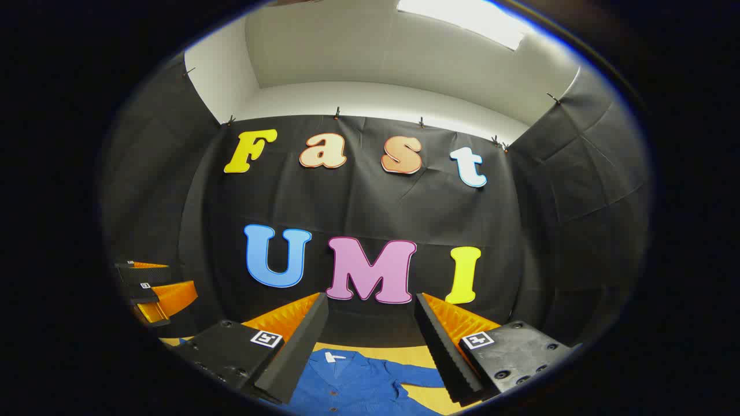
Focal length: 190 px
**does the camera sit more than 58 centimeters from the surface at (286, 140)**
yep

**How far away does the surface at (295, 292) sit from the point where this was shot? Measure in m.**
~0.675 meters

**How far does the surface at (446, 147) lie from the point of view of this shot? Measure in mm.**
~953 millimeters

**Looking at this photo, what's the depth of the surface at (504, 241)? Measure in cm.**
~75.1 centimeters

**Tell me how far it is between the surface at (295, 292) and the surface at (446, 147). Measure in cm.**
~115.2 centimeters

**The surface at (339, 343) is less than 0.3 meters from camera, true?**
nope

